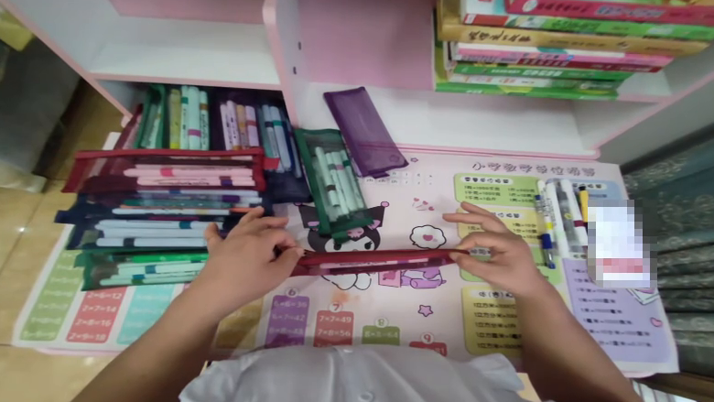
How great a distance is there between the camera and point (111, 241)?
0.32 metres

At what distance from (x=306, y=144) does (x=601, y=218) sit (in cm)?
45.3

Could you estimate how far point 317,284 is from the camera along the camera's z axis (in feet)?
1.16

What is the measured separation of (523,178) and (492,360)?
0.36 metres

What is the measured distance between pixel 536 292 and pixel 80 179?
0.55 m

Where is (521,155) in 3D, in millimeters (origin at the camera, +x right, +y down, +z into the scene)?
(270, -95, 500)

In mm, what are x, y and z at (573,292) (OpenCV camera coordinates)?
(298, 167, 377)

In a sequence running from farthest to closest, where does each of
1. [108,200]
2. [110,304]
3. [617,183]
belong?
[617,183]
[108,200]
[110,304]

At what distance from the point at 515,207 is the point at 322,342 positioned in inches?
14.81

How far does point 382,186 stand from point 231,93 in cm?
28.4

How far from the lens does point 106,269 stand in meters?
0.33

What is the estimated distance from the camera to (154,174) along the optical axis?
0.34 metres

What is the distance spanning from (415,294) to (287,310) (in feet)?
0.55

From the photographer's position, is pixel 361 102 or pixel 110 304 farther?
pixel 361 102

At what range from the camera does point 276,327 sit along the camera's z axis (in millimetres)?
318

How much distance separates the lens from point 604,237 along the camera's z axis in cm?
41.5

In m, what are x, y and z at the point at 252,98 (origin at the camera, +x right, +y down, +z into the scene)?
(-0.159, -0.200, 0.465)

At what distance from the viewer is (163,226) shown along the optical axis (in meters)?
0.32

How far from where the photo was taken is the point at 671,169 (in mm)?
827

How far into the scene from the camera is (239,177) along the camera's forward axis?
350 mm

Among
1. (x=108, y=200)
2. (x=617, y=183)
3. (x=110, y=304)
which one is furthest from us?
(x=617, y=183)

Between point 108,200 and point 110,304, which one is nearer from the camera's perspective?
point 110,304
